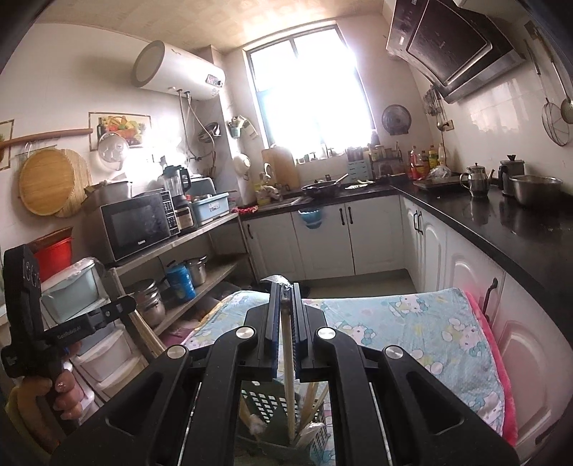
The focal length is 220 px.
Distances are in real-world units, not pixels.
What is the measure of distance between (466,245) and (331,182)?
132.4 centimetres

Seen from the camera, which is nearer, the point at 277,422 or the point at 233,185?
the point at 277,422

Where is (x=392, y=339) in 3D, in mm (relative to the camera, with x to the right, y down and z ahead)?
(239, 228, 405)

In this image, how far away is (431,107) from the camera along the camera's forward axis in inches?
52.85

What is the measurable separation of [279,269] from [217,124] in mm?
1474

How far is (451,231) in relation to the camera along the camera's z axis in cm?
60.7

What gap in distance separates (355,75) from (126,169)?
2.229 meters

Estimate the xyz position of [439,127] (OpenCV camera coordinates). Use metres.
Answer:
(1.283, -0.896, 1.314)

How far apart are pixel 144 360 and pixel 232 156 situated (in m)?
1.805

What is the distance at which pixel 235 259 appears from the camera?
5.740 feet

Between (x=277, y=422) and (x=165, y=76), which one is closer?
(x=277, y=422)

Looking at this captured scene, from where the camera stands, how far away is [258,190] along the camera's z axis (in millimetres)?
2129

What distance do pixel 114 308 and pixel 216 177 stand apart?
2.026 metres

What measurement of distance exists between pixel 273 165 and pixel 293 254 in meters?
0.938

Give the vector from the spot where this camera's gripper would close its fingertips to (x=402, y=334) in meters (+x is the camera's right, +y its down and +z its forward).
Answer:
(0.264, 0.185, 0.277)

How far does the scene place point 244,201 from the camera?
6.837ft

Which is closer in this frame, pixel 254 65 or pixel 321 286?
pixel 321 286

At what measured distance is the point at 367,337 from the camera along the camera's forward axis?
0.439 metres

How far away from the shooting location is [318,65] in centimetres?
181.1

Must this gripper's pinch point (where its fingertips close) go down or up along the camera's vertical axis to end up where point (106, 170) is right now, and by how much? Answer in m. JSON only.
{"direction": "up", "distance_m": 0.447}

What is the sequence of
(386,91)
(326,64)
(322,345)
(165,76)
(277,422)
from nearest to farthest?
(322,345) → (277,422) → (165,76) → (386,91) → (326,64)

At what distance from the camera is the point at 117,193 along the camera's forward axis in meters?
0.806

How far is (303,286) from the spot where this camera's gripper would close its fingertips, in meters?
1.748

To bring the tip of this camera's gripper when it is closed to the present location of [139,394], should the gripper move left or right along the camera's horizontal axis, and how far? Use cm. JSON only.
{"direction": "left", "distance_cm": 4.5}

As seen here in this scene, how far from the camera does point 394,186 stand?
1.431 m

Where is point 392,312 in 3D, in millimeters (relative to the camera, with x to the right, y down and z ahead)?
(279, 196, 496)

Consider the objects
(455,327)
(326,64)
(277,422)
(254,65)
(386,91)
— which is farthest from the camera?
(254,65)
